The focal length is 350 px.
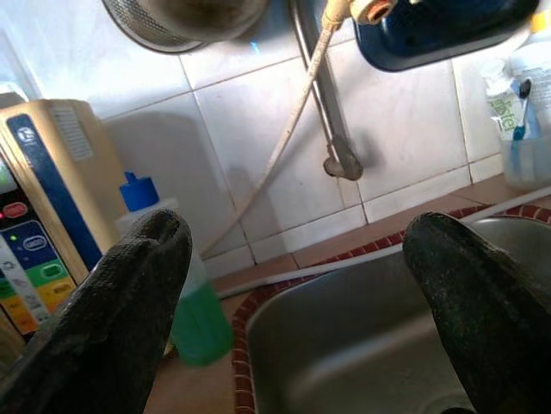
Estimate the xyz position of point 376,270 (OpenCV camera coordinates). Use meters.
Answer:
(0.137, 0.088, 0.474)

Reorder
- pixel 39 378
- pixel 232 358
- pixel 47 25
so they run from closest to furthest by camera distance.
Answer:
pixel 39 378 < pixel 232 358 < pixel 47 25

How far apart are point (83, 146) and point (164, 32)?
177 millimetres

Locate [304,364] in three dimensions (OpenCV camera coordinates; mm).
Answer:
(37, 217, 470)

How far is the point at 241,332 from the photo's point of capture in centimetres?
39.7

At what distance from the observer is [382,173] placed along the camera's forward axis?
54.4cm

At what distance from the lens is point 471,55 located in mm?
524

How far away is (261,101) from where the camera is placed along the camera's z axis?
487mm

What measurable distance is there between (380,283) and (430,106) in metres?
0.283

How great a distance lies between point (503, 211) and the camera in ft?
1.523

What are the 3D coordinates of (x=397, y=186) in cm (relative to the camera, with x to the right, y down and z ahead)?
(19.3, -3.1, 55.4)

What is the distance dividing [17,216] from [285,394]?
0.353 metres

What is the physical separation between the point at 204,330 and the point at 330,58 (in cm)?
39.4

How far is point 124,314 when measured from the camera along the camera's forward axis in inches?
2.49

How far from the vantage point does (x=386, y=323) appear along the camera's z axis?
19.57 inches

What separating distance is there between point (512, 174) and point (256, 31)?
16.12 inches

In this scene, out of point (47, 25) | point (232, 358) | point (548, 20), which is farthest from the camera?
point (548, 20)

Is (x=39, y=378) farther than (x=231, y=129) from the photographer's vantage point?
No

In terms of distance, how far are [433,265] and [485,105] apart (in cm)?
57.3

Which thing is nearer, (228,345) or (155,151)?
(228,345)

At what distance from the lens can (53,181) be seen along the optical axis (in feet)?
0.960

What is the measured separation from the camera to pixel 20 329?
32.0 cm

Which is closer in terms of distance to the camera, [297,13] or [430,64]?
[297,13]
